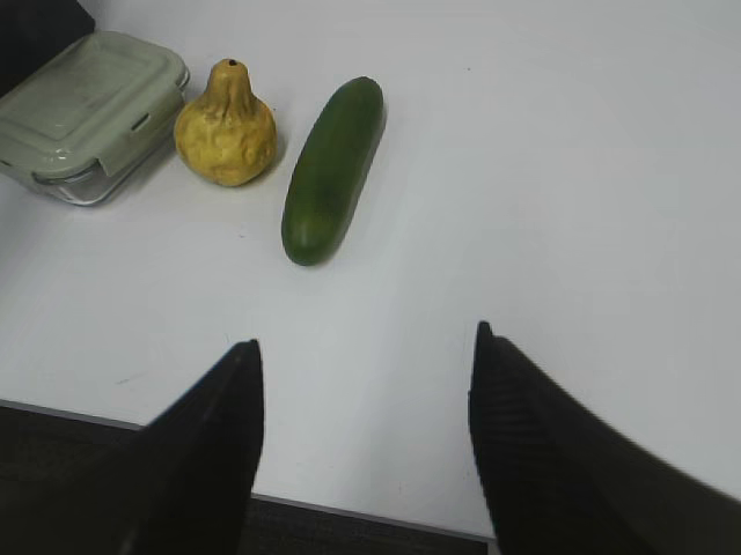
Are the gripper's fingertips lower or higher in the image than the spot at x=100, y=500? Higher
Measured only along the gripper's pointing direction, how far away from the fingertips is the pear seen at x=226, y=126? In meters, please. 0.302 meters
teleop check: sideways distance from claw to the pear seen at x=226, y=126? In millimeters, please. Left: 93 millimeters
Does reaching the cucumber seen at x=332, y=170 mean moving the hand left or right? Left
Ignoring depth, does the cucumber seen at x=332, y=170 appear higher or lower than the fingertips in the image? Higher
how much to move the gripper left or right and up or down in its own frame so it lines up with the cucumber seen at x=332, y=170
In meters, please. Left: 0.019 meters / down: 0.037 meters
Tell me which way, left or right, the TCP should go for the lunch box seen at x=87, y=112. Left
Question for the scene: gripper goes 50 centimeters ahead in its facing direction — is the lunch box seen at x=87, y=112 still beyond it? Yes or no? No
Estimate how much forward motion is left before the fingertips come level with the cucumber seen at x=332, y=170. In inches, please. 11.4 inches
